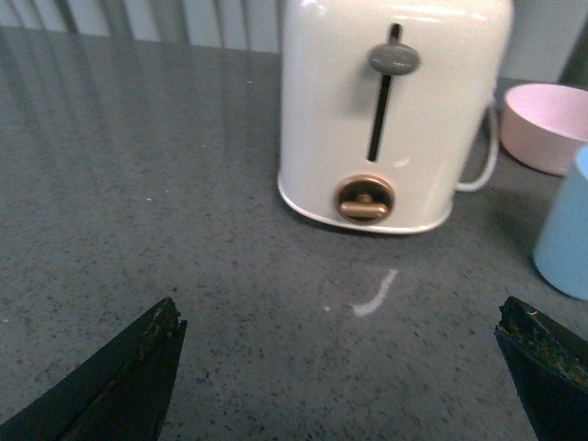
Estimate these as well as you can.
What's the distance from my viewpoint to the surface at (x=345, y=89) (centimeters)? approx. 21.0 cm
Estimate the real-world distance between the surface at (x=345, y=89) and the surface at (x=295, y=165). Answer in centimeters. approx. 6.5 cm
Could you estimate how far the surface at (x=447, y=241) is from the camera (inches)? approx. 11.3 in
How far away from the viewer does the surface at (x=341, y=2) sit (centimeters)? approx. 19.3 cm
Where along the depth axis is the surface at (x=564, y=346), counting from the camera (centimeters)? approx. 7.7 cm
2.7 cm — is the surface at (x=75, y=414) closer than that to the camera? no
